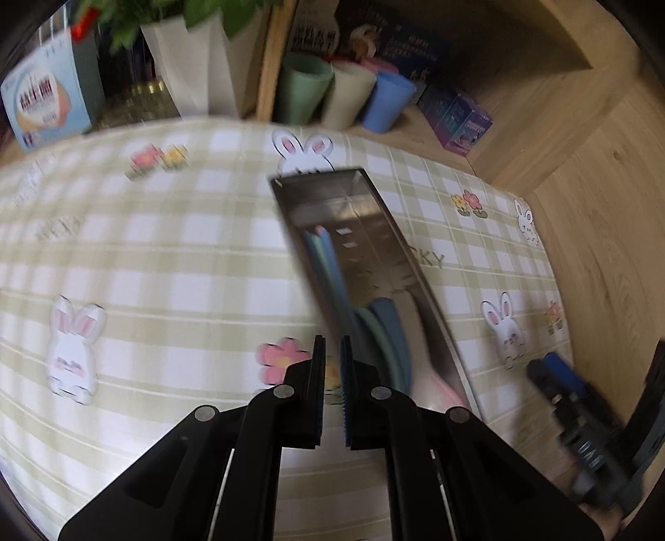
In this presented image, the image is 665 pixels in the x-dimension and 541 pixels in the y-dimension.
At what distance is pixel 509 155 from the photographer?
0.347 m

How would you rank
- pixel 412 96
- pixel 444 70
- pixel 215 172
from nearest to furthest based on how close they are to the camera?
pixel 215 172
pixel 412 96
pixel 444 70

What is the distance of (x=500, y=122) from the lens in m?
0.349

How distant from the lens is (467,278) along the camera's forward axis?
0.279 m

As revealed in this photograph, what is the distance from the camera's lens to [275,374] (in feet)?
0.599

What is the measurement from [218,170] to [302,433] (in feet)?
0.878

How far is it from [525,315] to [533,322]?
23mm

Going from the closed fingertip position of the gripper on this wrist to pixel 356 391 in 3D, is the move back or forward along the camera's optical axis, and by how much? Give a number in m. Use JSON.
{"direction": "back", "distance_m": 0.051}

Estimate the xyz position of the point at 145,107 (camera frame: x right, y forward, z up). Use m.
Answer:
(-0.343, 0.298, 0.314)

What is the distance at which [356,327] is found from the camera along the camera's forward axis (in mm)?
202

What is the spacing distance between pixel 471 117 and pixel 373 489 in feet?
1.881

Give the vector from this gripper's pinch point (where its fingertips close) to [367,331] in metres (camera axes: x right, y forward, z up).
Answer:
(0.030, 0.069, -0.009)

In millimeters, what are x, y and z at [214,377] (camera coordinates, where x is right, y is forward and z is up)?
(-87, 168, -76)

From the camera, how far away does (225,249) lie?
21.2cm

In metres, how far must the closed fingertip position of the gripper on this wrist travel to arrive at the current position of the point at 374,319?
0.081

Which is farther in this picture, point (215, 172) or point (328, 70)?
point (328, 70)

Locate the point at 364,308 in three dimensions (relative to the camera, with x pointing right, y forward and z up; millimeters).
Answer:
(29, 216, -27)

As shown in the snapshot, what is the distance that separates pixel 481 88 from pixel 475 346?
1.741 ft

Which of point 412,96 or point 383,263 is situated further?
point 412,96

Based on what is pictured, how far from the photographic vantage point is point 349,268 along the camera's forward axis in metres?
0.238

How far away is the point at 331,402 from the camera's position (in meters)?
0.184

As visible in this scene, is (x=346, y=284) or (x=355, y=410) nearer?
(x=355, y=410)

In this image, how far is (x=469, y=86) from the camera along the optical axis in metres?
0.402

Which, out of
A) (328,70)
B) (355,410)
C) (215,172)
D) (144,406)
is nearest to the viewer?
(355,410)

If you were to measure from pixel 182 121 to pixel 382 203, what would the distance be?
284 mm

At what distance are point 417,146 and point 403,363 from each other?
0.401 m

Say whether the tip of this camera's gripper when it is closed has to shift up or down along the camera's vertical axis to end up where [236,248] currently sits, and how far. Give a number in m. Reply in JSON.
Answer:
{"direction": "up", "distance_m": 0.060}
